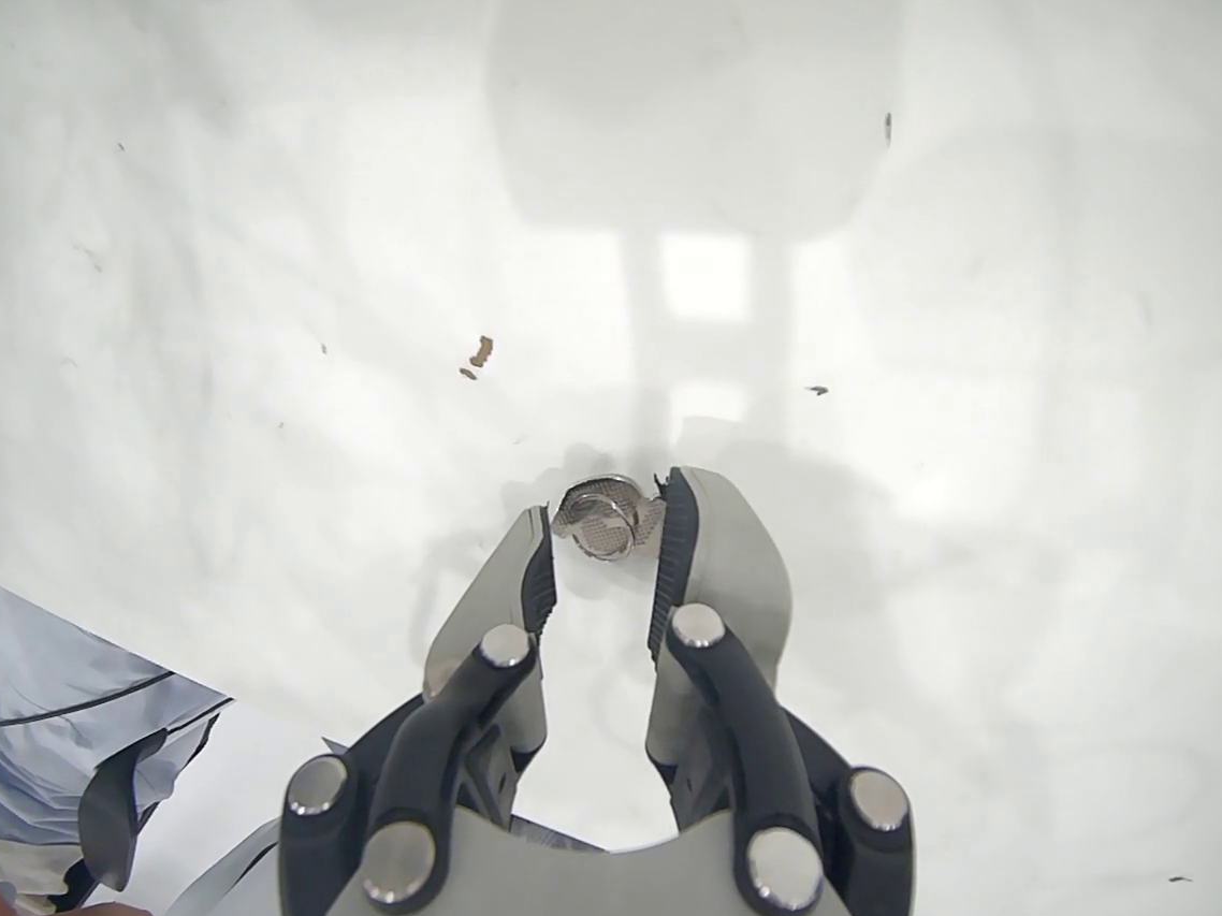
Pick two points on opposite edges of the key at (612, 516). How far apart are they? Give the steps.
Actual span: about 2.2 cm
Edge pixels: (594, 559), (628, 479)
Span in pixels = sqrt((628 - 594)^2 + (559 - 479)^2) = 87 px
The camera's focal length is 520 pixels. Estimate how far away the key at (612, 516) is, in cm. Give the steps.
Distance from the camera = focal length * actual span / span in pixels = 520 * 2.2 / 87 = 13.1 cm
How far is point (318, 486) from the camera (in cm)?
15.8
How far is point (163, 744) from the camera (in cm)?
49.1
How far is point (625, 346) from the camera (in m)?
0.114
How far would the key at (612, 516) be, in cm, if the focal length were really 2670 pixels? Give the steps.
Distance from the camera = focal length * actual span / span in pixels = 2670 * 2.2 / 87 = 67.5 cm
